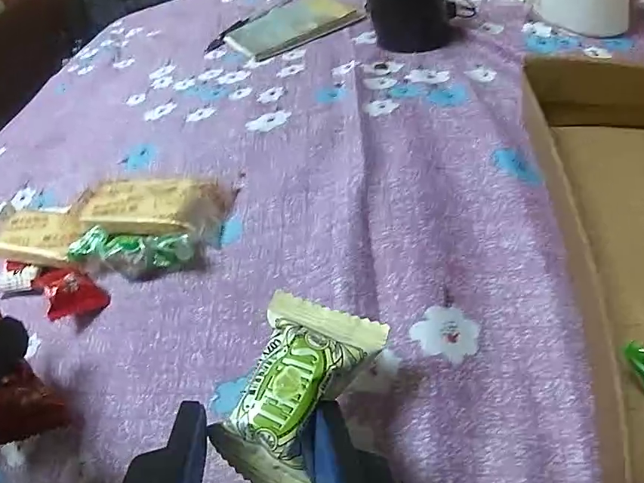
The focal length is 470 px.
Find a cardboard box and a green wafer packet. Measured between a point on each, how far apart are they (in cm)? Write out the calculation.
Cardboard box: pixel (628, 141), depth ≈ 16.8 cm
Green wafer packet: pixel (318, 349), depth ≈ 11.9 cm
Gap across the image ≈ 19.5 cm
Depth gap = 16.8 - 11.9 = 4.9 cm
Total distance = √(gap across the image² + depth gap²) = √(19.5² + 4.9²) = 20.1 cm
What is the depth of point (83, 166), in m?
0.31
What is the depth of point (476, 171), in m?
0.19
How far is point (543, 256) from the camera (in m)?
0.15
